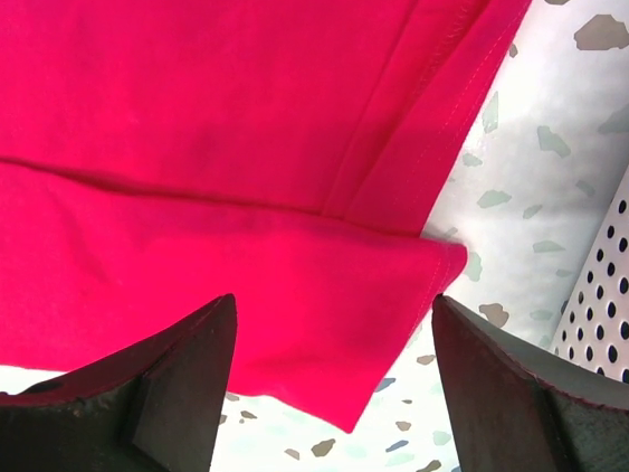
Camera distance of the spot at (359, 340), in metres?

Maybe 0.207 metres.

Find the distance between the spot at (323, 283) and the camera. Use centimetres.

About 19.6 centimetres from the camera.

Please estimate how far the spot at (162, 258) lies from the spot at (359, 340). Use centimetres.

Around 9.7 centimetres.

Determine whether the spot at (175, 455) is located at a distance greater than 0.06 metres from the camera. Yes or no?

Yes

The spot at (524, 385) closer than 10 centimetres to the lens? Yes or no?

Yes

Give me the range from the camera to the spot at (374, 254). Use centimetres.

About 18.6 centimetres from the camera.

